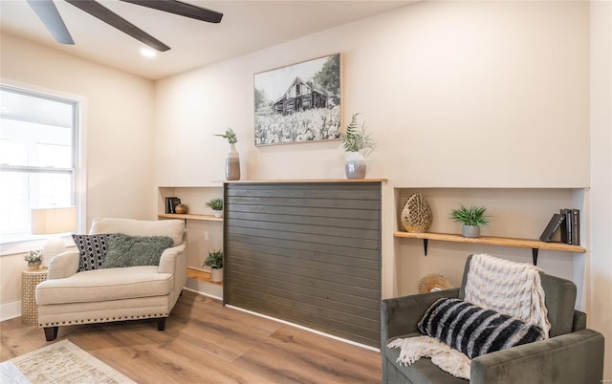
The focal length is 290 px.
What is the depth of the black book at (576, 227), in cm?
186.7
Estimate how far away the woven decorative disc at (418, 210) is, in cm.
234.6
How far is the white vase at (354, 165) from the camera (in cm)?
240.8
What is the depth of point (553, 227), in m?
1.929
